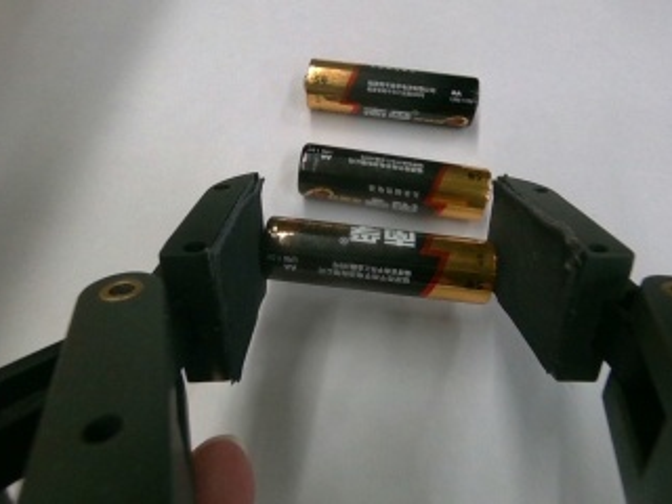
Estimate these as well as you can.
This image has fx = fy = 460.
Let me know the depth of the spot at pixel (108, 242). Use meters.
0.118 m
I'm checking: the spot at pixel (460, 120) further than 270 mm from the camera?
no
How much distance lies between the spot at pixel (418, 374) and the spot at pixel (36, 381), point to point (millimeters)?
74 mm
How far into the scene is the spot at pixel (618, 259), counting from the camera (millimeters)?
68 mm
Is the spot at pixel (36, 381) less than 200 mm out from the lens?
yes
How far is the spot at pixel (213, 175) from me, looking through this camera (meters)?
0.126 m
